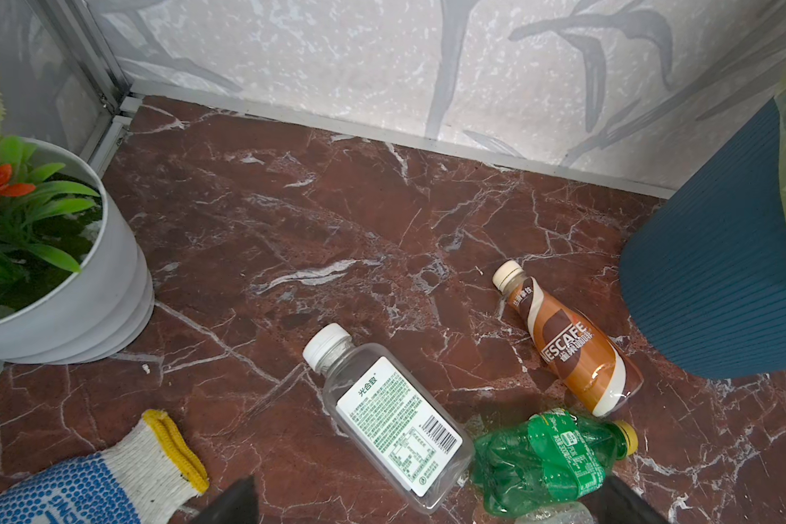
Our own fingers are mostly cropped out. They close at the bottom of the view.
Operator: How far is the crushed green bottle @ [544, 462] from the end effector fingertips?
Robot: 24.1 centimeters
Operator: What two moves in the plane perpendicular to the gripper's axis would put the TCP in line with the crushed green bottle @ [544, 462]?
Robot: Right: 10.1 centimeters, down: 16.3 centimeters
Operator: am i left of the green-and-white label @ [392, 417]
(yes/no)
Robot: No
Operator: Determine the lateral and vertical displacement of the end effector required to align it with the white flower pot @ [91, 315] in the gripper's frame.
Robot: Left: 21.6 centimeters, down: 2.8 centimeters
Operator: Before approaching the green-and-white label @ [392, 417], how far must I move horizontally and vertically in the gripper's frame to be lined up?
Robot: Left: 2.5 centimeters, down: 12.2 centimeters
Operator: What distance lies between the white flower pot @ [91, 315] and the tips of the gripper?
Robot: 26.1 centimeters
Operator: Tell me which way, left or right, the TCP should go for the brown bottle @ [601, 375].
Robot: Right
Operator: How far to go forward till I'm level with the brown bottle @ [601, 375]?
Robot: 19.4 centimeters
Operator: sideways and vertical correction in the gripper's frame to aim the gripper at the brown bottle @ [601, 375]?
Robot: Right: 15.9 centimeters, down: 11.6 centimeters
